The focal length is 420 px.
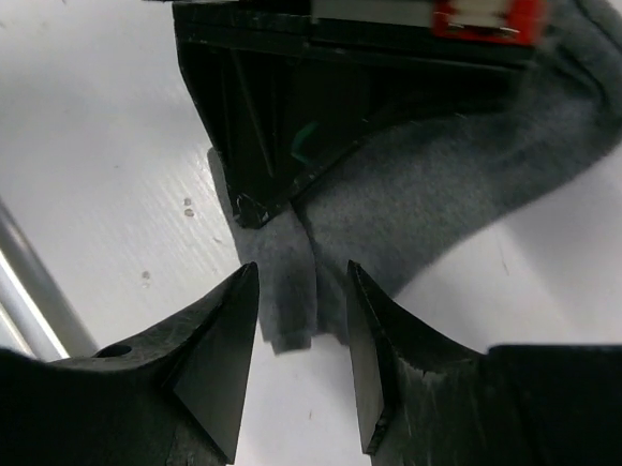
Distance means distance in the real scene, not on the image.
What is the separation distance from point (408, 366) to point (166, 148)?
173 mm

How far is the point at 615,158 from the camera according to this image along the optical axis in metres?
0.170

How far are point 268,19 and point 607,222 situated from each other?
0.519 ft

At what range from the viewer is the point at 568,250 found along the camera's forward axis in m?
0.176

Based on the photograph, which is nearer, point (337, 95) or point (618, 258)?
point (337, 95)

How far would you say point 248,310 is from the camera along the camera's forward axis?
0.428 ft

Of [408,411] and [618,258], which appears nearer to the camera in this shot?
[408,411]

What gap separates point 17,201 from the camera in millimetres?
217

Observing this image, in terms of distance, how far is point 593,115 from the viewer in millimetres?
167

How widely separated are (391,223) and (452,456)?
0.148m

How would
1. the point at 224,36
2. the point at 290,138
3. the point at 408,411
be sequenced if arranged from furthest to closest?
the point at 290,138 > the point at 224,36 > the point at 408,411

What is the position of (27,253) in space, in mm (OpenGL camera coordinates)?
(-148, -11, -219)

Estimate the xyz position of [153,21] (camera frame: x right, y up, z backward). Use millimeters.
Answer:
(-75, 100, -197)

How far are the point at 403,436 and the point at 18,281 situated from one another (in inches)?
9.04

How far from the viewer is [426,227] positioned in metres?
0.184

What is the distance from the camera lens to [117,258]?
0.692 feet

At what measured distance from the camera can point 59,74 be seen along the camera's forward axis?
0.207 metres

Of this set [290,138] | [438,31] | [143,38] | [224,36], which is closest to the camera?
[438,31]

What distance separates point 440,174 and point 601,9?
0.295 feet

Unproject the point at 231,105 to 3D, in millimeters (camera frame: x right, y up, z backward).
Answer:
(-28, 44, -145)

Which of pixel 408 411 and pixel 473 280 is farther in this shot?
pixel 473 280

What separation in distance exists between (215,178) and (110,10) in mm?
96

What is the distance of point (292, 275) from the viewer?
187 mm
